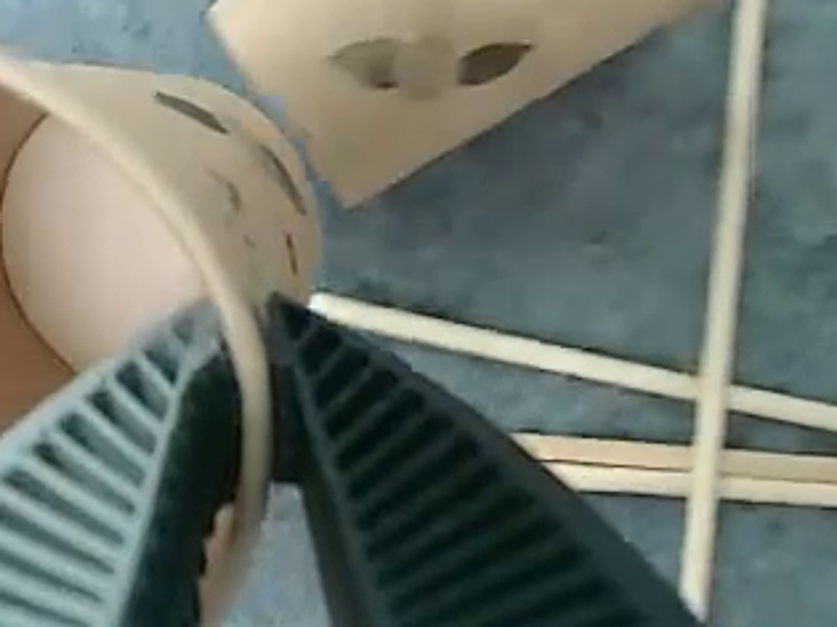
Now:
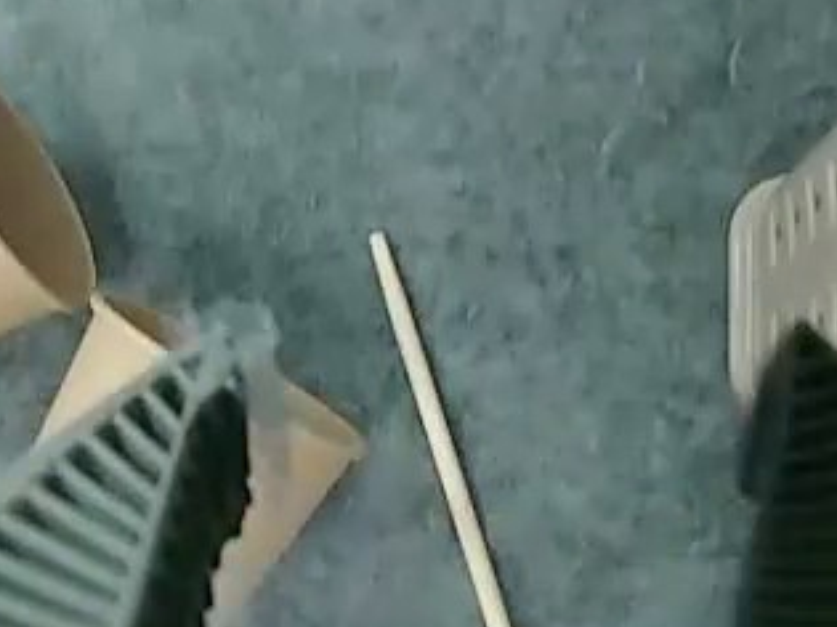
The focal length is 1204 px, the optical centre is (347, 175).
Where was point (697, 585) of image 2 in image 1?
out of view
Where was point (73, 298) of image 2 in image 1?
out of view
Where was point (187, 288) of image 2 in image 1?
out of view
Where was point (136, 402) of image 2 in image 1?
on the gripper
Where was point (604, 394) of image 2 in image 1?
out of view
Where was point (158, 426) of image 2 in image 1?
on the gripper
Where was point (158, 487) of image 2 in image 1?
on the gripper
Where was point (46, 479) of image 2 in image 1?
on the gripper
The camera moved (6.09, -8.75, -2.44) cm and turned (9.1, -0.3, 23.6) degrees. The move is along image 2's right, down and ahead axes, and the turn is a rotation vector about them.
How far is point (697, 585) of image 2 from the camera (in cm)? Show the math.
Match in image 1: out of view, so can't triangulate
Estimated depth ≈ 30.4 cm
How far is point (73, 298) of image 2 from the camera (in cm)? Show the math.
Match in image 1: out of view, so can't triangulate
Estimated depth ≈ 30.1 cm
